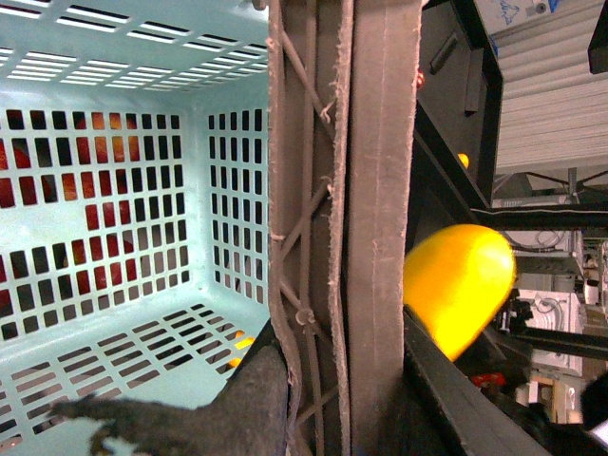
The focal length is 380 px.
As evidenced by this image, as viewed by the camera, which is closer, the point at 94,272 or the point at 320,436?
the point at 320,436

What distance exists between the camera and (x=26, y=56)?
0.208 metres

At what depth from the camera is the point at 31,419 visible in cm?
24.4

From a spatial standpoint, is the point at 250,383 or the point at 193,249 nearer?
the point at 250,383

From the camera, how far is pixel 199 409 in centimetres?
6.0

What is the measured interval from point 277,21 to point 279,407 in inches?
2.82

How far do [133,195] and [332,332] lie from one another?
0.314 m

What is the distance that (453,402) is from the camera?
0.063 m

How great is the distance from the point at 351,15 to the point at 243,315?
1.055 ft

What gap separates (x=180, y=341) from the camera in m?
0.329

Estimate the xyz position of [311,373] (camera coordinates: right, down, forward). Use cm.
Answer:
(0.2, 3.0, 8.1)

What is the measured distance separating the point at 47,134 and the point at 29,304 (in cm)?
13.4

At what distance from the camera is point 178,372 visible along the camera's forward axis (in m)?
0.290

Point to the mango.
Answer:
(456, 286)

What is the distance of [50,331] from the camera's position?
310 mm

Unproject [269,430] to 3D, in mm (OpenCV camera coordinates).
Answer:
(-6, 34, 64)

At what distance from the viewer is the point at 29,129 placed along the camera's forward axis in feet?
0.918

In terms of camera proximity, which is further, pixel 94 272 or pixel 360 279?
pixel 94 272
